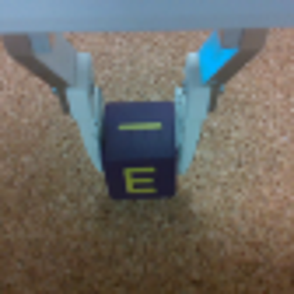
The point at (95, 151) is 5 cm above the tabletop.
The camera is 20 cm above the tabletop.
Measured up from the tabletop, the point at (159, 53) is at 0 cm.
